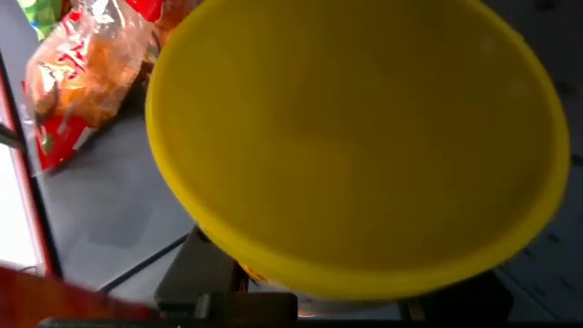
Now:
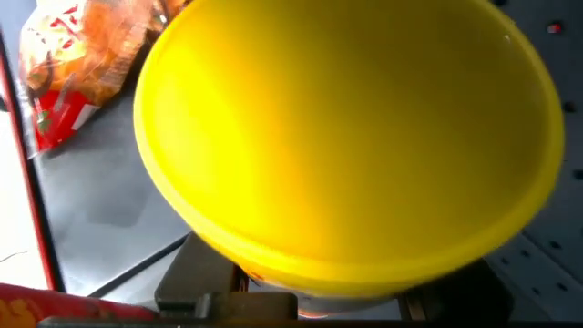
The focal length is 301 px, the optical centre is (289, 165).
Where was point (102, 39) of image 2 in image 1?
[103, 71]
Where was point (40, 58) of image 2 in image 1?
[47, 88]
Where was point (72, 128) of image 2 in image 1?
[73, 148]
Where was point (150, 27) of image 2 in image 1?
[146, 60]
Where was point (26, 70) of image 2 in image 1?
[34, 98]
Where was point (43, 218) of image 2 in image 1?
[46, 229]
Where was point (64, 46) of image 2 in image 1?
[69, 77]
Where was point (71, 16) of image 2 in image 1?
[77, 52]
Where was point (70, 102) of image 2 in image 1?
[72, 125]
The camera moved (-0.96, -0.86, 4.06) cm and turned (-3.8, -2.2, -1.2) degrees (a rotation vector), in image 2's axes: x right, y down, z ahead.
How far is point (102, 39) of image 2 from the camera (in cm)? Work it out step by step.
Same point in image 1: (103, 71)
Lens distortion: small
Corrected for the turn = (103, 71) rotated by (3.8, 2.2, 1.2) degrees = (117, 47)
Parallax in x = 117 - 102 = 15 px
Pixels from centre = 117 - 289 = -172 px
Depth = (focal length * move right - pixels from centre * move ahead) / parallax = (301 * (-0.96) - (-172) * 4.06) / 15 = (-288.96 - (-698.32)) / 15 = 409.36 / 15 = 27.3 cm
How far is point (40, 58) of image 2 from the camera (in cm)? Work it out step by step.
Same point in image 1: (47, 88)
Lens distortion: small
Corrected for the turn = (47, 88) rotated by (3.8, 2.2, 1.2) degrees = (63, 64)
Parallax in x = 63 - 40 = 23 px
Pixels from centre = 63 - 289 = -226 px
Depth = (focal length * move right - pixels from centre * move ahead) / parallax = (301 * (-0.96) - (-226) * 4.06) / 23 = (-288.96 - (-917.56)) / 23 = 628.6 / 23 = 27.3 cm
